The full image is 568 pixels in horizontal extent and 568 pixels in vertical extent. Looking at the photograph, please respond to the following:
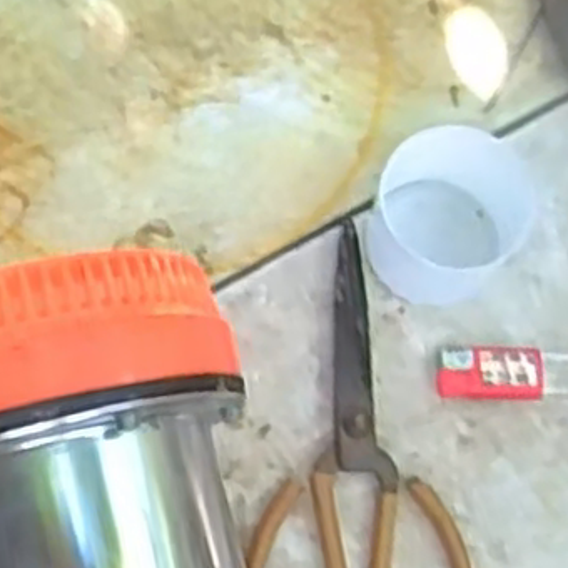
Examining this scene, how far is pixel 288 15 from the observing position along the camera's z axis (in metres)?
0.559

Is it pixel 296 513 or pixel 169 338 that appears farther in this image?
pixel 296 513

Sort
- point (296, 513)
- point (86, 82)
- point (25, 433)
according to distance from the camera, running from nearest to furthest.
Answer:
point (25, 433)
point (296, 513)
point (86, 82)

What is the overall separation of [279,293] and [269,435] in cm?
6.7

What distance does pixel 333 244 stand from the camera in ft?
1.706

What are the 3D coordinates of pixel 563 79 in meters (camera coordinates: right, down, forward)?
(0.140, -0.102, 0.558)

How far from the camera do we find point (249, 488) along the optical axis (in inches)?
18.75

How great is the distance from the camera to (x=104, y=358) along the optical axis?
348 mm

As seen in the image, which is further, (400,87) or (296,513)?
(400,87)

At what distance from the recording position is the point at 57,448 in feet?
1.142

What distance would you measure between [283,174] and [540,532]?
0.663ft

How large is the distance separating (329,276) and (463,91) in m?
0.122

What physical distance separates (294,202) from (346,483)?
0.136 metres

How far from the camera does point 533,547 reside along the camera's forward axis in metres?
0.478

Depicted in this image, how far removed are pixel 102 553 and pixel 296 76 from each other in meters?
0.281

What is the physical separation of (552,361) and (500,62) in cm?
15.8

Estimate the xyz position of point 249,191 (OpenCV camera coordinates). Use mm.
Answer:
(-17, -44, 523)

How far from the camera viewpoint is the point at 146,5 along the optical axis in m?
0.553

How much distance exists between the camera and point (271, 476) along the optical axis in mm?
480

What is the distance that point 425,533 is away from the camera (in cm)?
47.4

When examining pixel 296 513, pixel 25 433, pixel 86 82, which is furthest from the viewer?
pixel 86 82

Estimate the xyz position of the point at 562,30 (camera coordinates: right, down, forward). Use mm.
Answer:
(140, -127, 562)
